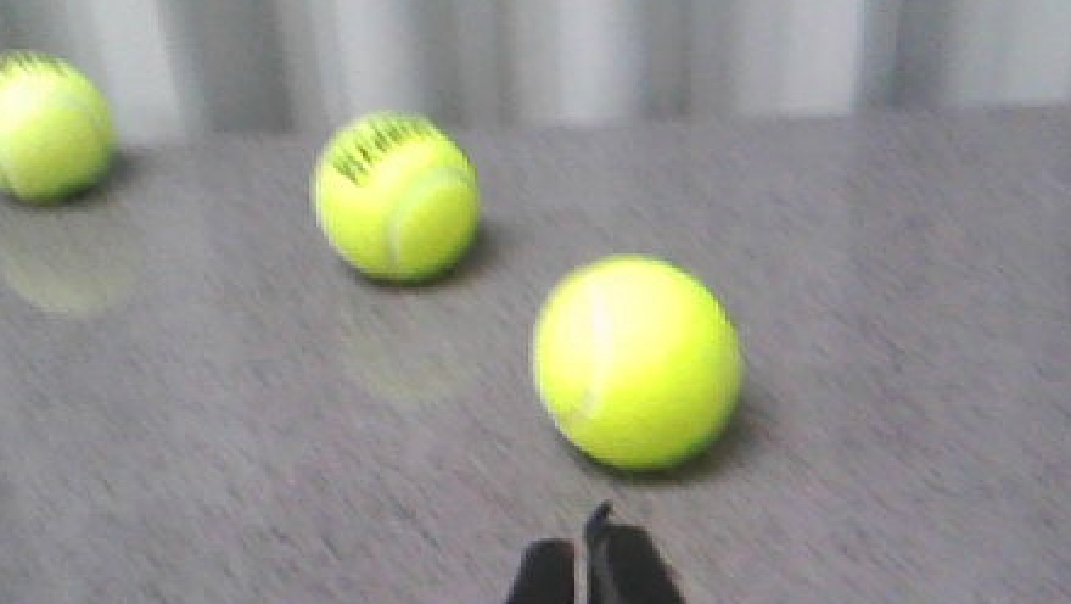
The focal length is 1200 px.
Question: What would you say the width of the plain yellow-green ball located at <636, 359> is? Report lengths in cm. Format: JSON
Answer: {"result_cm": 6.8}

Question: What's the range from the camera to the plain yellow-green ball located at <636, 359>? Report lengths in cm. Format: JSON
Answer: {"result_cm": 36.8}

